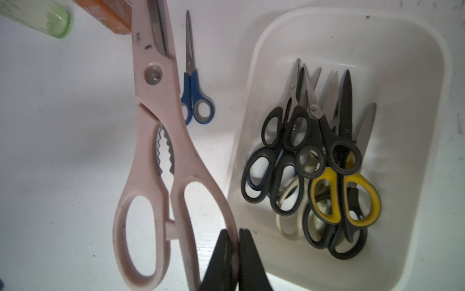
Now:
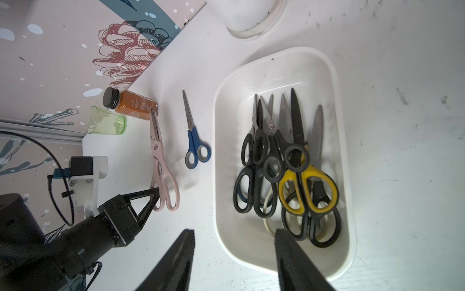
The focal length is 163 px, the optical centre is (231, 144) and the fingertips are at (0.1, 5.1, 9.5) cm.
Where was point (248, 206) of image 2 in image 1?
[262, 196]
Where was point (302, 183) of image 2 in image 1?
[342, 188]
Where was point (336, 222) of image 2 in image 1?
[359, 235]
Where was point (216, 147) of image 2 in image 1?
[245, 111]
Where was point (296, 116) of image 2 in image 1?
[348, 107]
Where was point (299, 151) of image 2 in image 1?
[345, 150]
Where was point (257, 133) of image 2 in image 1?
[296, 111]
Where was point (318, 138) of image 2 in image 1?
[364, 141]
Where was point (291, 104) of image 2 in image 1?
[343, 89]
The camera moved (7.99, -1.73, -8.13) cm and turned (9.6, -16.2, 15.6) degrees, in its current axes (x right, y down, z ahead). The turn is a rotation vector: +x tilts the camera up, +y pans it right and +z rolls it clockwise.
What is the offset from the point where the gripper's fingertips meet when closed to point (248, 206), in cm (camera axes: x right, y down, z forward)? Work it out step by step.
Same point in image 1: (262, 196)
Lens distortion: small
With the camera's turn undone = (262, 196) rotated by (-9.6, 16.2, -15.6) degrees = (338, 217)
Parallax in x = 338 - 248 = 90 px
Pixels from centre = 338 - 231 = 107 px
Depth = (focal length * move right - pixels from centre * move ahead) / parallax = (163 * 7.99 - 107 * (-8.13)) / 90 = (1302.37 - (-869.91)) / 90 = 2172.28 / 90 = 24.1 cm
Right of the camera ~ 2.5 cm
Down from the camera ~ 8.5 cm
Offset = (right, down, depth) - fingertips = (2.5, 8.5, 24.1) - (0.1, 5.1, 9.5) = (2.4, 3.4, 14.6) cm
Between the fingers? no
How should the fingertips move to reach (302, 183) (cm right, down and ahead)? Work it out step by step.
Same point in image 1: (342, 188)
Lens distortion: small
With the camera's turn undone = (342, 188) rotated by (-9.6, 16.2, -15.6) degrees = (455, 186)
Parallax in x = 455 - 302 = 153 px
Pixels from centre = 455 - 231 = 224 px
Depth = (focal length * move right - pixels from centre * move ahead) / parallax = (163 * 7.99 - 224 * (-8.13)) / 153 = (1302.37 - (-1821.12)) / 153 = 3123.49 / 153 = 20.4 cm
Right of the camera ~ 8.8 cm
Down from the camera ~ 4.5 cm
Offset = (right, down, depth) - fingertips = (8.8, 4.5, 20.4) - (0.1, 5.1, 9.5) = (8.7, -0.6, 10.9) cm
Between the fingers? no
